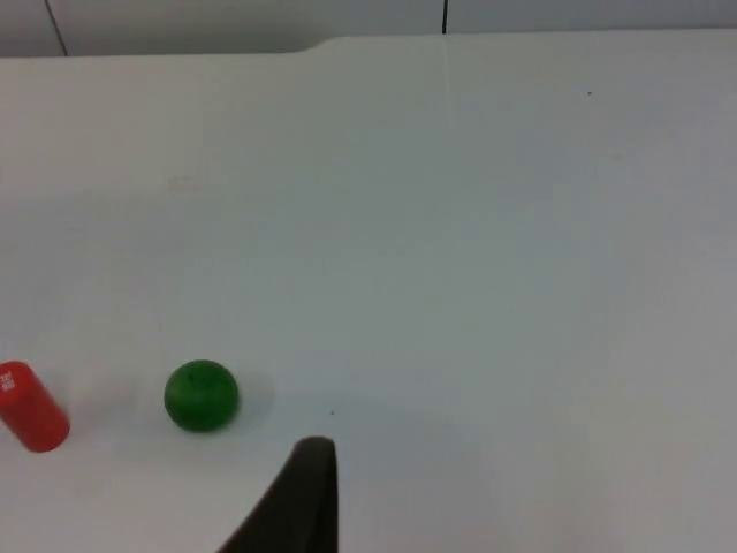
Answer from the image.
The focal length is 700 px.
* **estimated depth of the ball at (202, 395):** 16.1 inches.
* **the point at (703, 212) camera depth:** 22.0 inches.
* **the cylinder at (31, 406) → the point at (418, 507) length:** 8.9 inches.
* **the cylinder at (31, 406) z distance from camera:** 15.6 inches.
